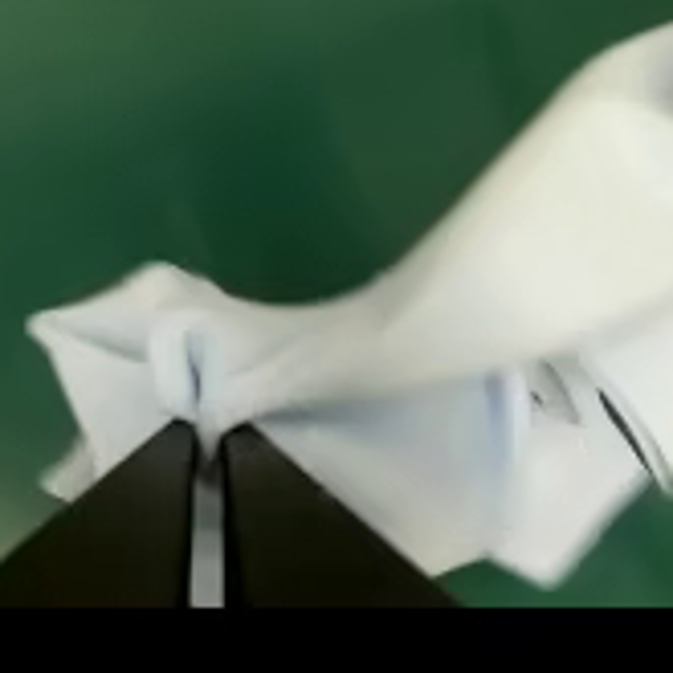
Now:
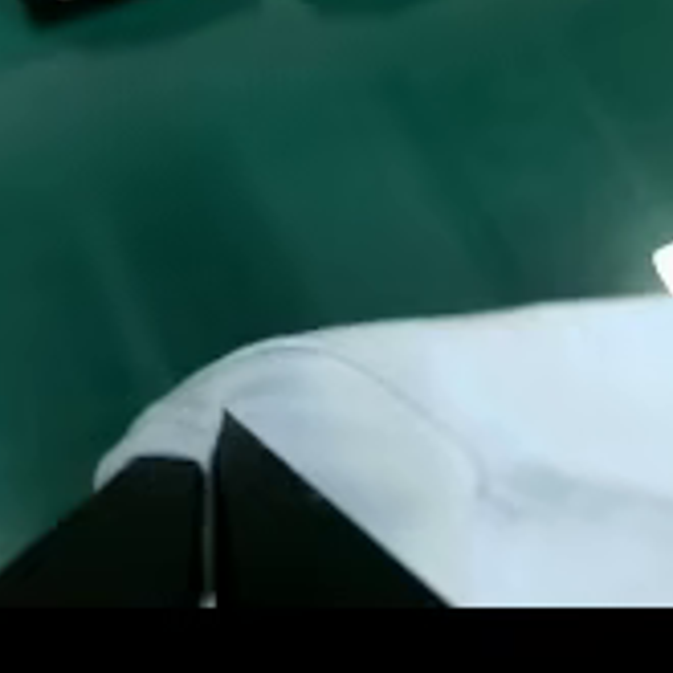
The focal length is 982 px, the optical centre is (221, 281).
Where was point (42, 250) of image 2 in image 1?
[71, 153]
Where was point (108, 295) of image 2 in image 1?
[132, 198]
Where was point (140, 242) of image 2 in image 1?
[168, 148]
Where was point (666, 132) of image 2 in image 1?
out of view
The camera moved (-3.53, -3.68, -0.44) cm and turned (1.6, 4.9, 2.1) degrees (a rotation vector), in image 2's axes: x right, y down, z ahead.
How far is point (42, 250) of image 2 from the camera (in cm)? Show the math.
Match in image 1: (71, 153)
Lens distortion: small
Corrected for the turn = (71, 153) rotated by (-1.6, -4.9, -2.1) degrees = (-20, 186)
Parallax in y = 186 - 250 = -64 px
Pixels from centre = 186 - 281 = -95 px
Depth = (focal length * move down - pixels from centre * move ahead) / parallax = (982 * (-3.68) - (-95) * (-0.44)) / (-64) = (-3613.76 - 41.8) / (-64) = -3655.56 / (-64) = 57.1 cm
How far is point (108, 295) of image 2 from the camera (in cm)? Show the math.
Match in image 1: (132, 198)
Lens distortion: small
Corrected for the turn = (132, 198) rotated by (-1.6, -4.9, -2.1) degrees = (44, 230)
Parallax in y = 230 - 295 = -65 px
Pixels from centre = 230 - 281 = -51 px
Depth = (focal length * move down - pixels from centre * move ahead) / parallax = (982 * (-3.68) - (-51) * (-0.44)) / (-65) = (-3613.76 - 22.44) / (-65) = -3636.2 / (-65) = 55.9 cm
